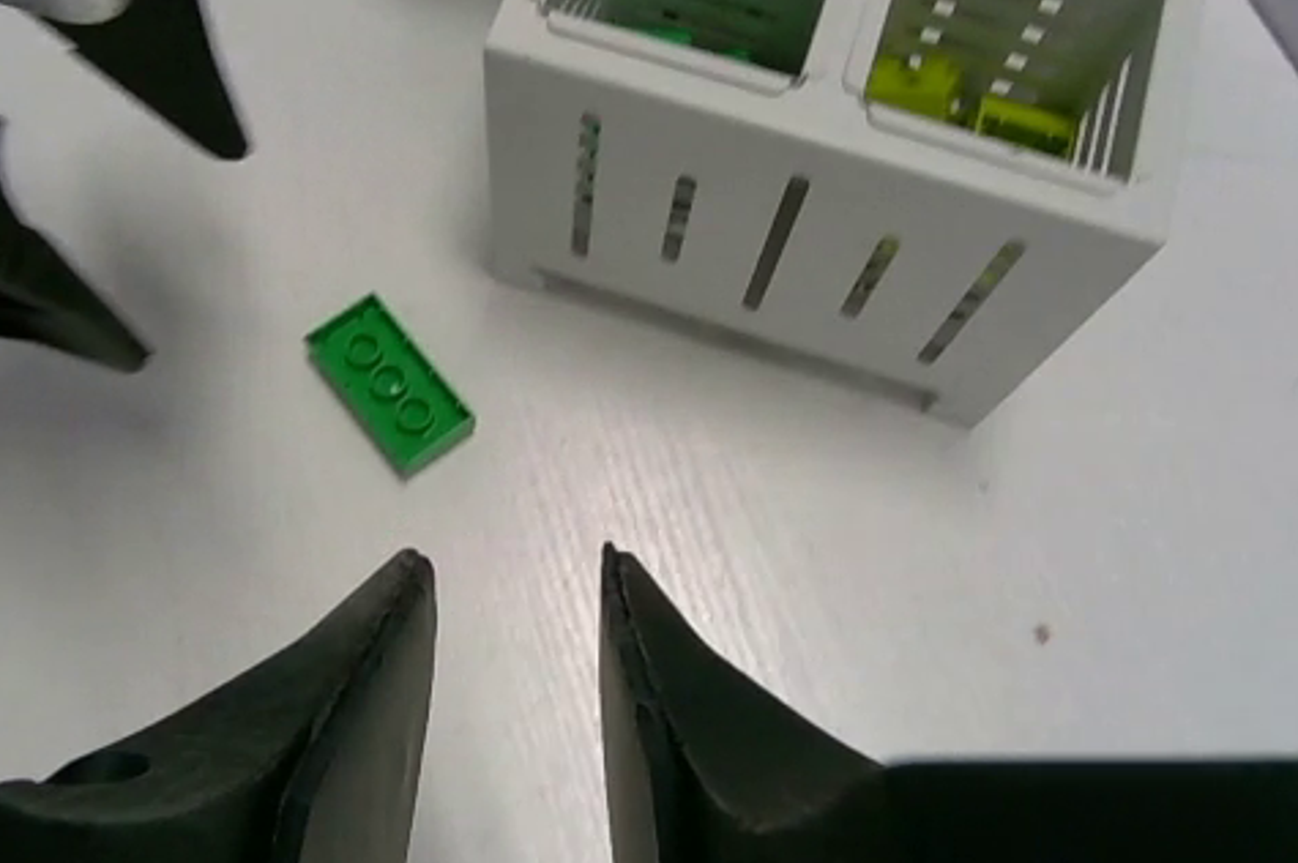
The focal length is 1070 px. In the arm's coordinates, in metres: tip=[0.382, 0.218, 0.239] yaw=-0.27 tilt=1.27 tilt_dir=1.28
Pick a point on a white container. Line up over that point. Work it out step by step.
White container: at (720, 181)
Where the gripper would land: (506, 758)
Gap right in the image ≈ 0.058 m
Gap up in the image ≈ 0.151 m
Image right, in the arm's axes = (cos(yaw), sin(yaw)) = (cos(-0.27), sin(-0.27)) = (0.964, -0.267)
Image up, in the arm's axes = (-sin(yaw), cos(yaw)) = (0.267, 0.964)
Move = gap right × image right + gap up × image up = 0.058 × (0.964, -0.267) + 0.151 × (0.267, 0.964) = (0.096, 0.130) m
Goal = tip + move = (0.382, 0.218) + (0.096, 0.130) = (0.478, 0.348) m
Length of the move = √(0.096² + 0.130²) = 0.162 m
Lined up to begin with (within 0.02 m)? 0.162 ≥ 0.02, so no
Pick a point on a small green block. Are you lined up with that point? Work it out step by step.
Small green block: at (392, 389)
Where the gripper would land: (506, 758)
Gap right in the image ≈ -0.044 m
Gap up in the image ≈ 0.128 m
Image right, in the arm's axes = (cos(yaw), sin(yaw)) = (cos(-0.27), sin(-0.27)) = (0.964, -0.267)
Image up, in the arm's axes = (-sin(yaw), cos(yaw)) = (0.267, 0.964)
Move = gap right × image right + gap up × image up = -0.044 × (0.964, -0.267) + 0.128 × (0.267, 0.964) = (-0.008, 0.135) m
Goal = tip + move = (0.382, 0.218) + (-0.008, 0.135) = (0.374, 0.353) m
Length of the move = √((-0.008)² + 0.135²) = 0.135 m
Lined up (within 0.02 m)? 0.135 ≥ 0.02, so no
